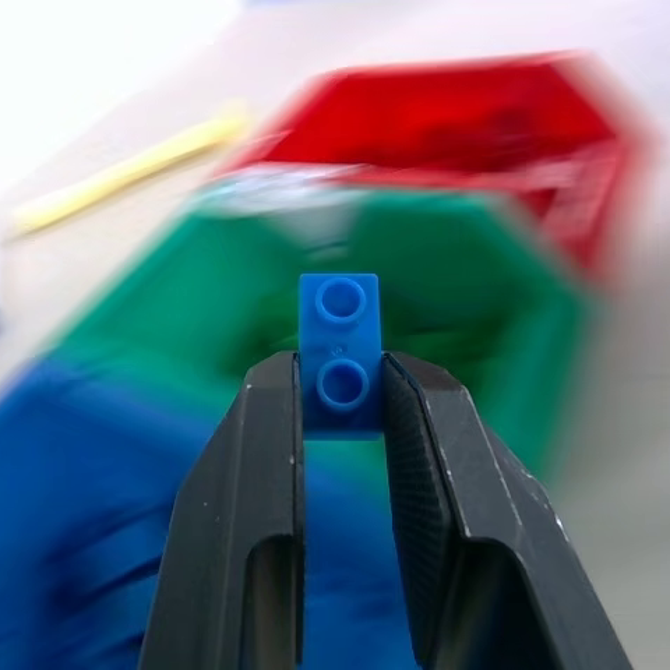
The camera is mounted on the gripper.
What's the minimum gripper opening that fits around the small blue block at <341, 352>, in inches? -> 0.6 in
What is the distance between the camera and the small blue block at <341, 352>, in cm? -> 9.6 cm
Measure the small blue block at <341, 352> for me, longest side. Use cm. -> 2.9 cm
